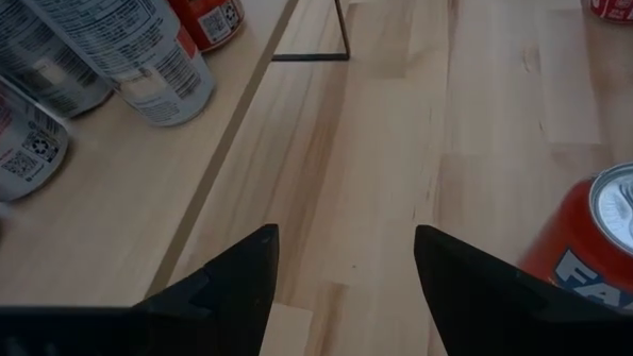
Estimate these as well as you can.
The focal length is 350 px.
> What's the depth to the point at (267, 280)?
Depth: 8.9 cm.
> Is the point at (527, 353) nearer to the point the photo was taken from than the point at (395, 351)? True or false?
True.
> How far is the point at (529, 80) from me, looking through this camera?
The point at (529, 80) sits about 35.5 cm away.
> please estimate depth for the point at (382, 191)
About 33.0 cm.
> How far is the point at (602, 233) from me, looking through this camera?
Roughly 15.8 cm.
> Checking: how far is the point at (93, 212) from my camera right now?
20.4 cm, roughly.
